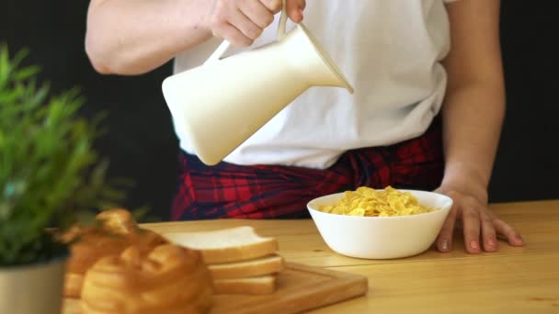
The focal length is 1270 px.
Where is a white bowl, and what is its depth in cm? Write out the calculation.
Pixel: (381, 228)
Edge pixels: (320, 231), (441, 226)
Size in the image = √((441 − 320)² + (231 − 226)²) = 121 px
Actual size ≈ 13.5 cm
Depth = focal length × actual size ÷ size in the image = 1270 × 13.5 ÷ 121 = 141.7 cm
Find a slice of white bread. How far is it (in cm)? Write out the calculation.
Pixel: (226, 244)
Edge pixels: (164, 235), (277, 247)
Size in the image = √((277 − 164)² + (247 − 235)²) = 114 px
Actual size ≈ 11.6 cm
Depth = focal length × actual size ÷ size in the image = 1270 × 11.6 ÷ 114 = 129.2 cm
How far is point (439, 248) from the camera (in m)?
1.465
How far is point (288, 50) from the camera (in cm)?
134.7
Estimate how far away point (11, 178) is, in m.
0.994
